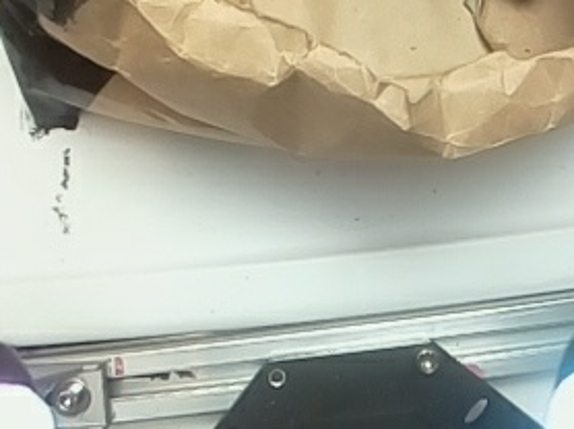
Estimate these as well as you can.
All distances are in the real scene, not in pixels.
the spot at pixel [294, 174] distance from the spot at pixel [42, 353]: 132 millimetres.
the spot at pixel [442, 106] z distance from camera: 188 millimetres.
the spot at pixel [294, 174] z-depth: 291 millimetres.
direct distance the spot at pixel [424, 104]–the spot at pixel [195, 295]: 144 millimetres.
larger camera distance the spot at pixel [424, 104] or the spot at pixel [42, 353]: The spot at pixel [42, 353].
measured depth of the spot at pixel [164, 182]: 290 millimetres.
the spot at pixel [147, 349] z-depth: 292 millimetres.
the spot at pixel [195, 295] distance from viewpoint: 291 millimetres.
